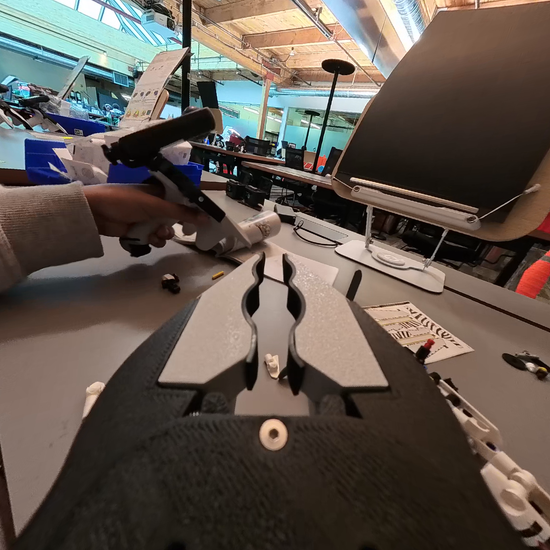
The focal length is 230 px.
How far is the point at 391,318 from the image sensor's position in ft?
1.079

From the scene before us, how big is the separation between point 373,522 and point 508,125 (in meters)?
0.544

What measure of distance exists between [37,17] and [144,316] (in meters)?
7.547

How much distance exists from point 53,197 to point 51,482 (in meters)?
0.219

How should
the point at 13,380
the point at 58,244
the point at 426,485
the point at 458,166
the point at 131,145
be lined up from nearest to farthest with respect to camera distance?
the point at 426,485 < the point at 13,380 < the point at 58,244 < the point at 131,145 < the point at 458,166

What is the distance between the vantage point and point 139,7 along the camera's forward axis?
15.195 feet

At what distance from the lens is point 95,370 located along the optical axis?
0.180 metres

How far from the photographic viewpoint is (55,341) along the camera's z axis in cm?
19.6

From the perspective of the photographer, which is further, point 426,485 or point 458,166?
point 458,166

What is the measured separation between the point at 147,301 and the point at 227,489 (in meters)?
0.259

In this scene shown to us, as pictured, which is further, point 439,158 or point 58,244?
point 439,158

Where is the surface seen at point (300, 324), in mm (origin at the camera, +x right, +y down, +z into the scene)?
(9, 18, 83)

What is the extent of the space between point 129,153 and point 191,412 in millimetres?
291

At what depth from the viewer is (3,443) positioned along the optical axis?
133 mm

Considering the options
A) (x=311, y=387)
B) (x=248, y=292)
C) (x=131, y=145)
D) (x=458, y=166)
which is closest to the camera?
(x=311, y=387)

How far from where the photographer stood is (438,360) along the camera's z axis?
0.269m

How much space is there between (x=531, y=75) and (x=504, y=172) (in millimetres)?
168

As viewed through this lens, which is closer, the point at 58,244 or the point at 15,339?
the point at 15,339

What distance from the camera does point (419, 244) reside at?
191.4 centimetres

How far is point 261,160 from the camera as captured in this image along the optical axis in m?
2.683

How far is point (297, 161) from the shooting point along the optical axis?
13.560 feet

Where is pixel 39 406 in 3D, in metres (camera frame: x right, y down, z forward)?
(-0.155, 0.086, 0.152)

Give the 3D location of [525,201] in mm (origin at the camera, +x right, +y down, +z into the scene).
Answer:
(365, -108, 337)
